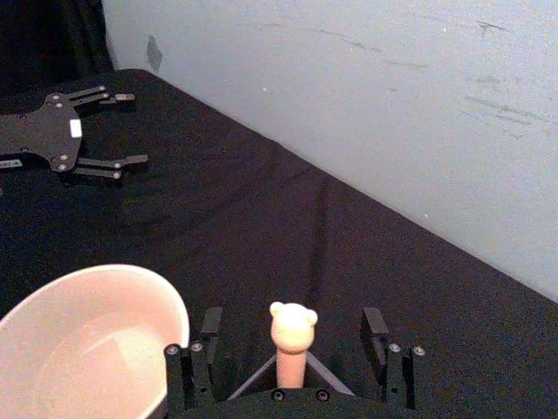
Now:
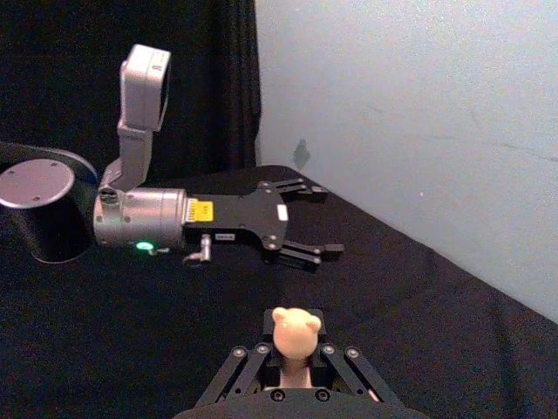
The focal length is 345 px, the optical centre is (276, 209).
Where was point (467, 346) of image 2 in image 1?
[292, 229]
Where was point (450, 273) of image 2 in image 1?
[291, 165]
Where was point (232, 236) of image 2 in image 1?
[17, 162]
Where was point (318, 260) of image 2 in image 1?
[118, 175]
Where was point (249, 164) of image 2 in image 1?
[102, 69]
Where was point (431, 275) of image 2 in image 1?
[273, 169]
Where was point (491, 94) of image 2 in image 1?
out of view
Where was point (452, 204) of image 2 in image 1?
[290, 97]
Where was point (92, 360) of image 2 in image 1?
out of view
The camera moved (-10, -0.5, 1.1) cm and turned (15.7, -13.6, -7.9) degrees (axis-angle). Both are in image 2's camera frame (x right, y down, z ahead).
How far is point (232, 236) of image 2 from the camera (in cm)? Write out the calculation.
In image 1: (17, 162)
Lens distortion: small
With the camera's turn undone = (17, 162) rotated by (-15.7, 13.6, 7.9) degrees = (131, 232)
Disparity in x = 131 - 232 = -101 px
Pixels from centre = 131 - 276 = -145 px
Depth = (focal length * move right - pixels from centre * move ahead) / disparity = (345 * (-10) - (-145) * 1.1) / (-101) = (-3450 - (-159.5)) / (-101) = -3290.5 / (-101) = 32.6 cm
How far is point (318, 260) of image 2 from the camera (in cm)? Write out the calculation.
In image 1: (118, 175)
Lens distortion: small
With the camera's turn undone = (118, 175) rotated by (-15.7, 13.6, 7.9) degrees = (208, 255)
Disparity in x = 208 - 318 = -110 px
Pixels from centre = 208 - 276 = -68 px
Depth = (focal length * move right - pixels from centre * move ahead) / disparity = (345 * (-10) - (-68) * 1.1) / (-110) = (-3450 - (-74.8)) / (-110) = -3375.2 / (-110) = 30.7 cm
